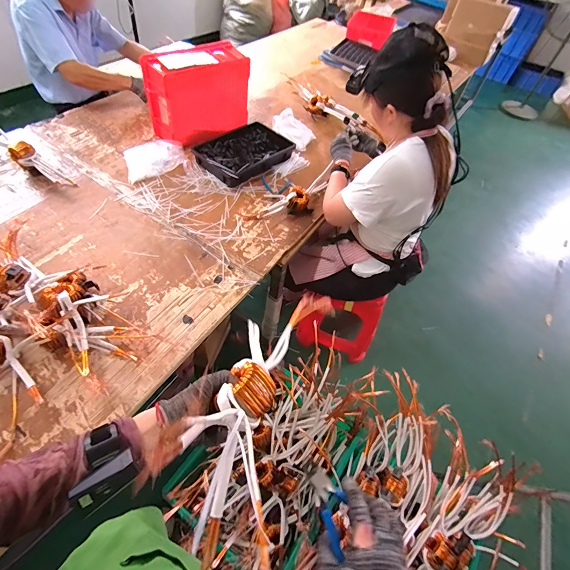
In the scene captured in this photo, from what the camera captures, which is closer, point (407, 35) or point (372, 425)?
point (407, 35)

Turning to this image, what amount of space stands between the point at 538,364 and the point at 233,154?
5.925 feet

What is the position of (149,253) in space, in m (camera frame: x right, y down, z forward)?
(-0.420, -0.097, 0.990)

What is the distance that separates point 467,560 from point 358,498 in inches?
32.87

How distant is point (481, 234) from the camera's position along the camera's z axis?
2.376 metres

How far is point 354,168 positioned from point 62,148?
3.742ft

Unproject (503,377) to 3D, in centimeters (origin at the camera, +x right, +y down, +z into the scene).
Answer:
(113.8, 48.3, 166.6)

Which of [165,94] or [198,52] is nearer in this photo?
[165,94]

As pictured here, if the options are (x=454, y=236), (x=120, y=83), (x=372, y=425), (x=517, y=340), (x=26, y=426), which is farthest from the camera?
(x=454, y=236)

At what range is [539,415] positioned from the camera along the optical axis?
149.2cm

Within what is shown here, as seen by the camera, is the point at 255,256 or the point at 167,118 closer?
the point at 255,256

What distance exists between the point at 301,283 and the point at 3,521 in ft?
3.451

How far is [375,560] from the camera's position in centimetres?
33.3

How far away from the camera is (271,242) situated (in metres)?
1.078

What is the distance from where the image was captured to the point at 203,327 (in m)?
0.860

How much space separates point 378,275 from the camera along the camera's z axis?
1.163 m

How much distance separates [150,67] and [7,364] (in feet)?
3.498

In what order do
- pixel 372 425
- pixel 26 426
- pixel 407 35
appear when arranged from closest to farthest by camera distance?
pixel 26 426, pixel 407 35, pixel 372 425

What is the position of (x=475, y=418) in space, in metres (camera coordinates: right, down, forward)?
(0.979, 0.687, 1.639)

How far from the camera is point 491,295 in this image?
2.005m

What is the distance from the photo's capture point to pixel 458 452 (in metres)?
1.035

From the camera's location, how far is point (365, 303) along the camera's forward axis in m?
1.336

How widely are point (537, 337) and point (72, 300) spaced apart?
2168 millimetres
